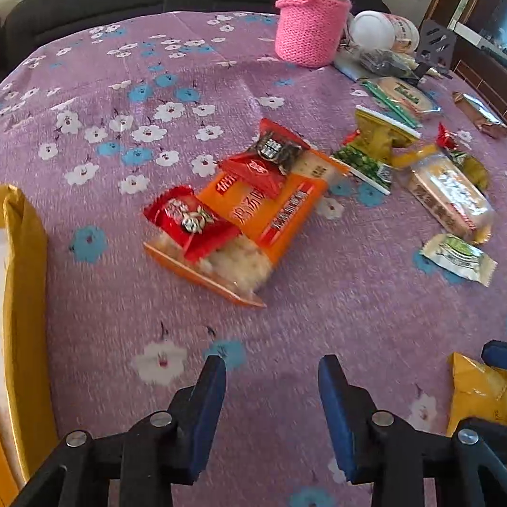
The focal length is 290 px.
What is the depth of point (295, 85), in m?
0.242
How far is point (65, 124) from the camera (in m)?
0.172
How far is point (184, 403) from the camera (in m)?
0.083
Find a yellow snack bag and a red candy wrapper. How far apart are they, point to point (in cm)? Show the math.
Yellow snack bag: at (485, 391), depth ≈ 12.6 cm
Red candy wrapper: at (175, 212), depth ≈ 12.6 cm
Gap across the image ≈ 18.9 cm
Depth gap = 12.6 − 12.6 = 0.0 cm
Distance = √(gap across the image² + depth gap²) = √(18.9² + 0.0²) = 18.9 cm
